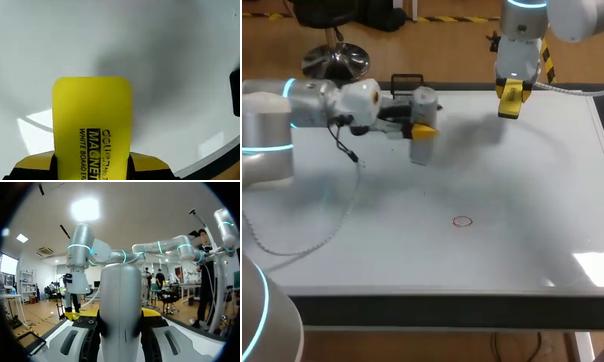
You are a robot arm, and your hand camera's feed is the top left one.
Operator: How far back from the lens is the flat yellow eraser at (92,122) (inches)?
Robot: 3.6 inches from the camera.
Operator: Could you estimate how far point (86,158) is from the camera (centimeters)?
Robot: 8.9 centimeters or so.
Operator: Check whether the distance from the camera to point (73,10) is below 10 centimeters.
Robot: No.
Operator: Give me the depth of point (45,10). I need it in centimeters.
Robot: 17.4 centimeters or so.
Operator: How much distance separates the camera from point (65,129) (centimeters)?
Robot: The camera is 8.7 centimeters from point (65,129).
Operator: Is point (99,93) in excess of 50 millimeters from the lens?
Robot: Yes.
